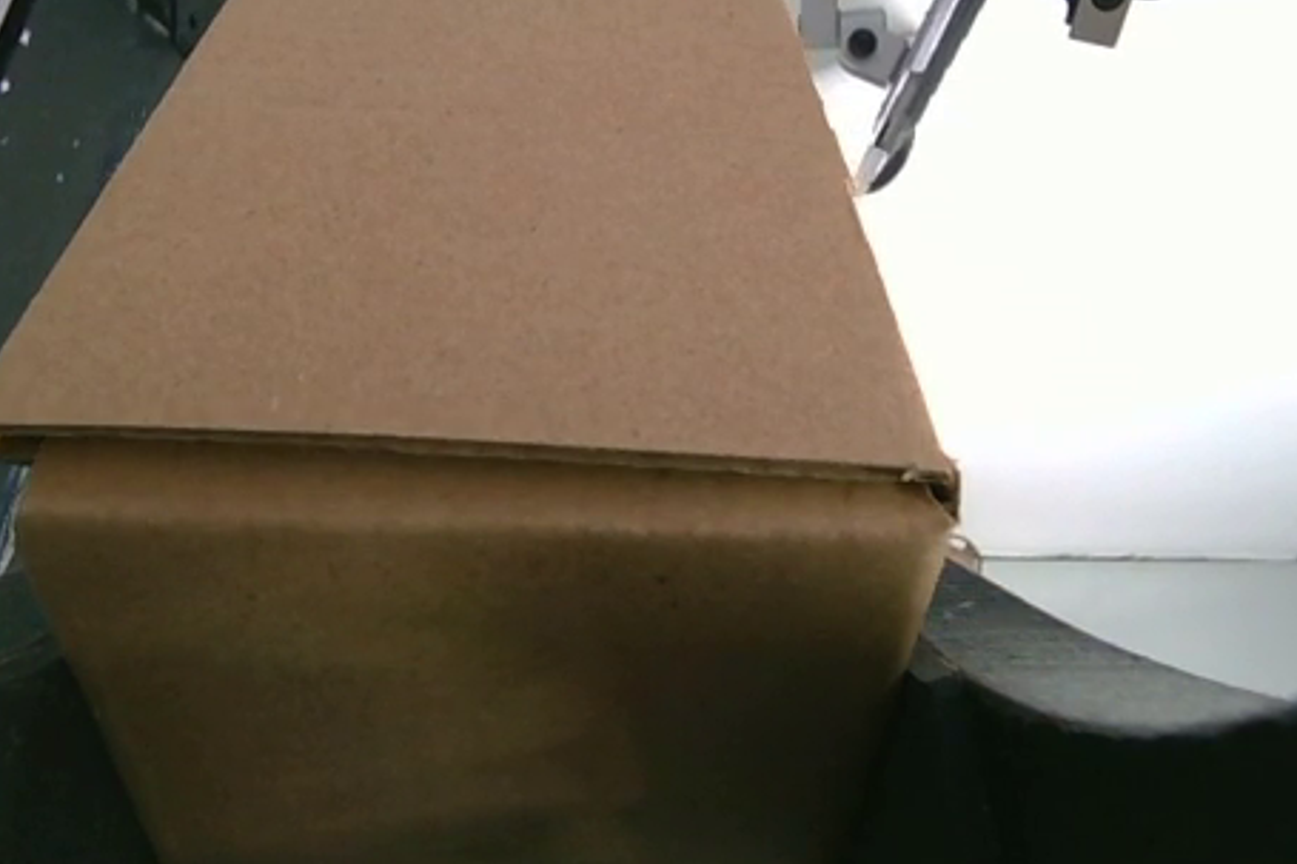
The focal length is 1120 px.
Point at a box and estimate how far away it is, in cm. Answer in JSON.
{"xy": [486, 508], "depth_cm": 6.4}
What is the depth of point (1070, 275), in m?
1.444
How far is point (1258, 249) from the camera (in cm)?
137.0
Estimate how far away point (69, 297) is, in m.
0.075
